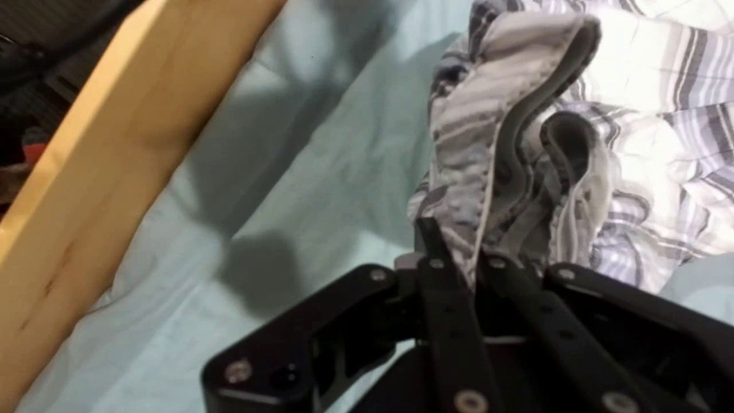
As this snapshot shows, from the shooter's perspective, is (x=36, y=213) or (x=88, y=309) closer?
(x=36, y=213)

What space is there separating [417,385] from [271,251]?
40.4cm

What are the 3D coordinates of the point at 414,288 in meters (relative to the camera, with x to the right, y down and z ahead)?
(0.013, 0.023, 0.121)

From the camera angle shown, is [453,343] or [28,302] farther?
[28,302]

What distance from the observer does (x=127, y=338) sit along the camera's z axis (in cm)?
49.5

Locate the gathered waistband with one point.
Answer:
(481, 132)

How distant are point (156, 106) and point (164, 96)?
0.012 metres

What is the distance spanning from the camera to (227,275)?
0.478m

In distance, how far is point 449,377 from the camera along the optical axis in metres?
0.074

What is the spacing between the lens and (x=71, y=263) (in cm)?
41.5

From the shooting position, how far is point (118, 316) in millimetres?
493

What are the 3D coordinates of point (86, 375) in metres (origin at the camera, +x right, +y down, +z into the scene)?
(-0.339, 0.200, 0.503)

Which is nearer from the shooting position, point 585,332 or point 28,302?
point 585,332

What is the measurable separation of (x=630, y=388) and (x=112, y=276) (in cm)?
57.7

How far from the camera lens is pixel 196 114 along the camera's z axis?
442 mm

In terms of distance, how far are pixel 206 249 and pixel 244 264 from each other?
0.046 metres

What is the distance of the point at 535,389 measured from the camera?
8.3 centimetres

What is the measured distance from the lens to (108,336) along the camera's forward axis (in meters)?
0.495
